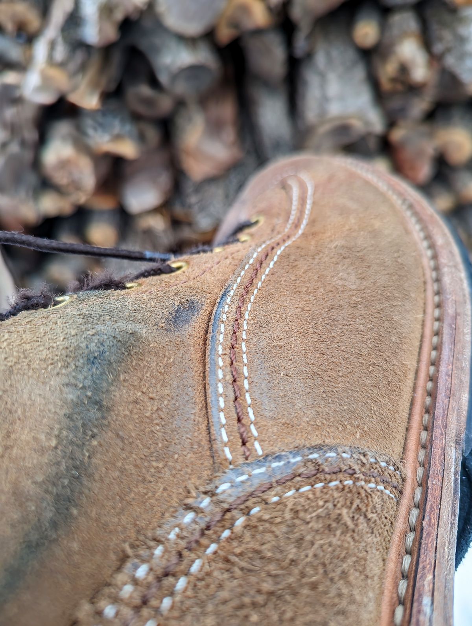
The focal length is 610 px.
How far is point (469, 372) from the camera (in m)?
0.59
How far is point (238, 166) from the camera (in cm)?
102.7
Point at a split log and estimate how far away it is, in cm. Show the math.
Position in the image: (334, 90)
Opposite edges: (331, 20), (338, 146)
Apparent size = sqrt((338 - 331)^2 + (146 - 20)^2) = 126 px
Physical size: about 19.0 cm
Depth = focal length * physical size / apparent size = 610 * 19.0 / 126 = 92.0 cm
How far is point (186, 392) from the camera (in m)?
0.49
